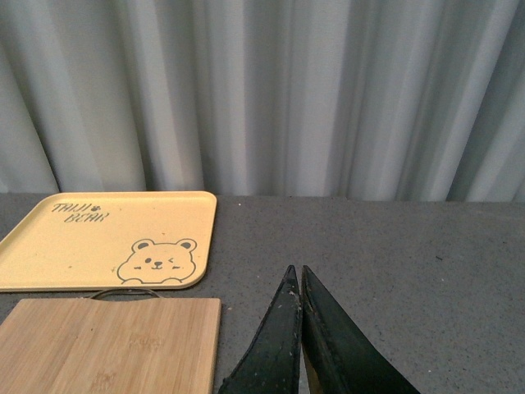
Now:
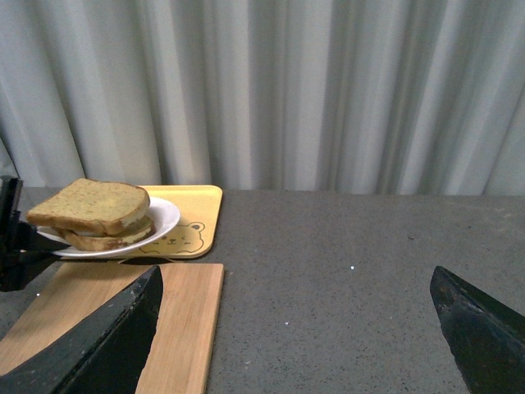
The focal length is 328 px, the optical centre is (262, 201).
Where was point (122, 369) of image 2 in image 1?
on the gripper
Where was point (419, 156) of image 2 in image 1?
[444, 158]
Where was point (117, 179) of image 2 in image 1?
[94, 185]
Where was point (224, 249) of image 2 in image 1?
[220, 274]
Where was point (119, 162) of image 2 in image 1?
[95, 166]
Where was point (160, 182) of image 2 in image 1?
[144, 187]
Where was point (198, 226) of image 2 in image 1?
[189, 245]
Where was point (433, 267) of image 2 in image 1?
[471, 298]
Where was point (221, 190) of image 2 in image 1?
[215, 198]
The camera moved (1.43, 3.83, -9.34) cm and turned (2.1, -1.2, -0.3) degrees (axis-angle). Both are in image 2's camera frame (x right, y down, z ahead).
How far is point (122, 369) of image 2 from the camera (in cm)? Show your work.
Match in image 1: it moves with the camera, so can't triangulate
Estimated depth: about 7.7 cm
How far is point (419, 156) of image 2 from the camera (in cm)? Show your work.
Match in image 1: (444, 158)
Lens distortion: small
Corrected for the turn = (444, 158) rotated by (-2.1, 1.2, 0.3) degrees = (453, 171)
Disparity in x = 453 - 419 = 34 px
Pixels from centre = 453 - 262 = 191 px
Depth = (focal length * move right - pixels from centre * move ahead) / disparity = (328 * 1.43 - 191 * (-9.34)) / 34 = (469.04 - (-1783.94)) / 34 = 2252.98 / 34 = 66.3 cm
